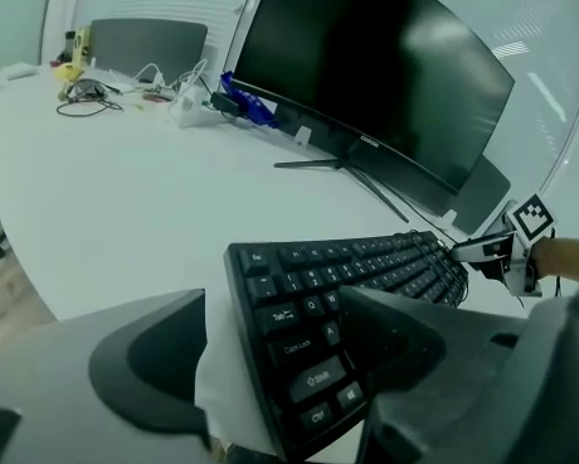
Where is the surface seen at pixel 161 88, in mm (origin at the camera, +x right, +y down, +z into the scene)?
(-355, -383, 365)

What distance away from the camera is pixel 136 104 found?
316mm

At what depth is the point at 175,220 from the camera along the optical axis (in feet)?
0.563

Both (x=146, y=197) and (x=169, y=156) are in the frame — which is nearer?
(x=146, y=197)

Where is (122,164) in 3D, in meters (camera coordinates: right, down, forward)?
(-0.215, -0.079, 0.183)

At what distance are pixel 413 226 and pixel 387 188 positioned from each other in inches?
6.40

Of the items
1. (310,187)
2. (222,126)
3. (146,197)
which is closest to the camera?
(146,197)

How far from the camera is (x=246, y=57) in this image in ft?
0.824

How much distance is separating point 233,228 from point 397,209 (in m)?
0.382

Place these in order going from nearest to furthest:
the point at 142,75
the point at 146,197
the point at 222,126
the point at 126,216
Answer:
the point at 126,216, the point at 146,197, the point at 222,126, the point at 142,75

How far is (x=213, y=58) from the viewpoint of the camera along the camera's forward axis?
1.413 ft

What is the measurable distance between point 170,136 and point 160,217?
20.6 centimetres

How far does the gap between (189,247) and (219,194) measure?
0.089 m

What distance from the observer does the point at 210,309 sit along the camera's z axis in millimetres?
133

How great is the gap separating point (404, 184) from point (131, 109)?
0.754m

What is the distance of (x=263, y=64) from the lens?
26.1 cm

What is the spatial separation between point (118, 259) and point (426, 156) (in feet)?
1.767

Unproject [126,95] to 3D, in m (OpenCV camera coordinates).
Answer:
(-0.454, -0.360, 0.332)

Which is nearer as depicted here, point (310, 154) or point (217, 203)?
point (217, 203)

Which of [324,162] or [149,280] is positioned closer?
[149,280]

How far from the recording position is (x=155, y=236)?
0.150m

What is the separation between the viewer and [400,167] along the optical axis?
1.578ft

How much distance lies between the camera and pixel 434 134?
326 millimetres
